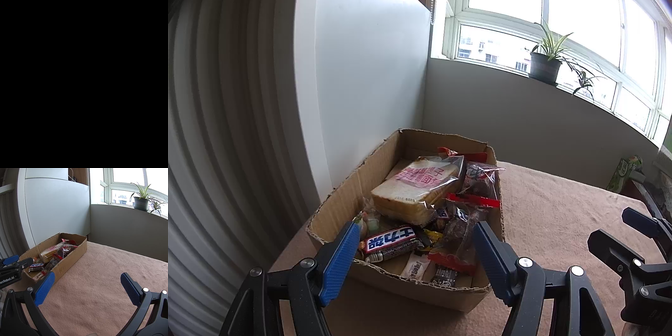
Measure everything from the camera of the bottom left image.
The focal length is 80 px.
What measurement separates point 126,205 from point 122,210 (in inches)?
30.23

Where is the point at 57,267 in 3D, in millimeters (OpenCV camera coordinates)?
(-70, 41, 202)

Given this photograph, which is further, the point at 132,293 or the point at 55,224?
the point at 55,224

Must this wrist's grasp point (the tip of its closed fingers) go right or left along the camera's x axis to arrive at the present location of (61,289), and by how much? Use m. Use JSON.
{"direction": "left", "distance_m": 0.072}

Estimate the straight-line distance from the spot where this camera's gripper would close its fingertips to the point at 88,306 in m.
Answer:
0.10

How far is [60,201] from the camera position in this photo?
407mm

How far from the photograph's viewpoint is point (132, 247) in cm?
70.2

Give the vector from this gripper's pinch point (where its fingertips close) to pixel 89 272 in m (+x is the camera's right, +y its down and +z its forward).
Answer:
(0.012, 0.035, 0.124)

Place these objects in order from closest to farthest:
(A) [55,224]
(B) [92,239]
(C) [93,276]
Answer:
(C) [93,276] → (A) [55,224] → (B) [92,239]

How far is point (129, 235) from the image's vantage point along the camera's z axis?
665mm

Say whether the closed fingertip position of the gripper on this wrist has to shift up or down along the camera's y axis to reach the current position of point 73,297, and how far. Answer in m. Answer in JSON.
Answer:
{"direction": "down", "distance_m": 0.085}

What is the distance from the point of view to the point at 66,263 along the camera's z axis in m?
0.24

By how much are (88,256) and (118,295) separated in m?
0.19

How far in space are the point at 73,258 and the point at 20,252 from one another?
37.5 centimetres

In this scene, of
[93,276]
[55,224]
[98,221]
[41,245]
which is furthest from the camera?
[98,221]

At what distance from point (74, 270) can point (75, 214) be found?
1.534 feet

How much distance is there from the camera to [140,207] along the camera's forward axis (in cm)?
48.8

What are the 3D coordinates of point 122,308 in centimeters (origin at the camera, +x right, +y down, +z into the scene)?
(9.3, 14.0, 14.3)

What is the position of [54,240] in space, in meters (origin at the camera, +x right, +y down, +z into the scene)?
(-0.146, -0.058, 0.377)

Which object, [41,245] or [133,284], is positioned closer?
[133,284]

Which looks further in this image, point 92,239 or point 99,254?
point 92,239

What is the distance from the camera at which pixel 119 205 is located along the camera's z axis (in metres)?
0.58

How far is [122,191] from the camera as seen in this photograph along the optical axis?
0.99 metres

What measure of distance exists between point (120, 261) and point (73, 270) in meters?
0.18

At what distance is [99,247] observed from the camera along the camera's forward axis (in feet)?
1.23

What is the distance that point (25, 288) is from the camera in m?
0.19

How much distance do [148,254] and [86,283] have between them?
78.8cm
